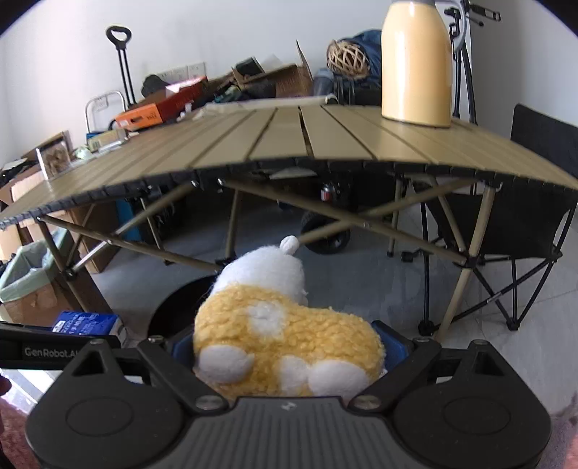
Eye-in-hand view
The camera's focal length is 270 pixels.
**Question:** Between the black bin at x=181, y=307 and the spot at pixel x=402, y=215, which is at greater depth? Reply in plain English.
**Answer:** Of the black bin at x=181, y=307 and the spot at pixel x=402, y=215, the more distant from the viewpoint is the spot at pixel x=402, y=215.

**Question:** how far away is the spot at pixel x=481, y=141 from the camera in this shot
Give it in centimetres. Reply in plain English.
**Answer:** Along the camera's viewing axis, the spot at pixel x=481, y=141 is 33.4 cm out.

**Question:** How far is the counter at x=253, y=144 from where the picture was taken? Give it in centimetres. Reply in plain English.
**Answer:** Measured from the camera, the counter at x=253, y=144 is 29.2 cm away.

